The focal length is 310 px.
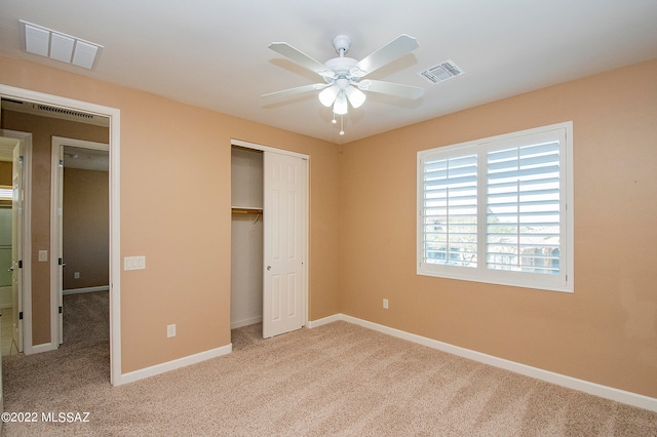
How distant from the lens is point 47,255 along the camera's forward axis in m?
3.65

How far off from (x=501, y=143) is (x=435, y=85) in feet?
3.20

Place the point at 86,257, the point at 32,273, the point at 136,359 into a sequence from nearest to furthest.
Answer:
the point at 136,359 → the point at 32,273 → the point at 86,257

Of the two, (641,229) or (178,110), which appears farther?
(178,110)

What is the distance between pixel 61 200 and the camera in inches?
150

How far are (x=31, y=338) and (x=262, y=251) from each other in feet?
9.08

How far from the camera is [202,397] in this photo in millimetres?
2693

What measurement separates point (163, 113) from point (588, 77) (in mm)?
4024

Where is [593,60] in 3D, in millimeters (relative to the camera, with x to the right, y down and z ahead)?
(2105, -1258, 2475)

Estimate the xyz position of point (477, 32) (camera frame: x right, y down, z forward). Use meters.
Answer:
(1.02, -1.27, 2.13)

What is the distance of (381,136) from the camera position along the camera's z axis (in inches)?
175

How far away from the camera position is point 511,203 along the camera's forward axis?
3.14m

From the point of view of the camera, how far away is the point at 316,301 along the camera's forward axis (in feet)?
15.4

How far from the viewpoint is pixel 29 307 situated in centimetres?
351

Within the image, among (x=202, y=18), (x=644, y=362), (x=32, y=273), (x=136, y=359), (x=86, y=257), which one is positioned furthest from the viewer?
(x=86, y=257)

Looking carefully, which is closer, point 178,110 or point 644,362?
point 644,362

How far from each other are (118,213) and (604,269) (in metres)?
4.36

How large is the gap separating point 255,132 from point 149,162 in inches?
52.5

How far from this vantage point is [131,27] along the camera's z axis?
208 cm

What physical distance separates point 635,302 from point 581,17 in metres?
2.21

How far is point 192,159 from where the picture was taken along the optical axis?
342cm

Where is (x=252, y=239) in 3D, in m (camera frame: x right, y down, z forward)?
(-1.14, 0.31, 4.65)

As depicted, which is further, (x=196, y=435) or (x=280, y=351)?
(x=280, y=351)
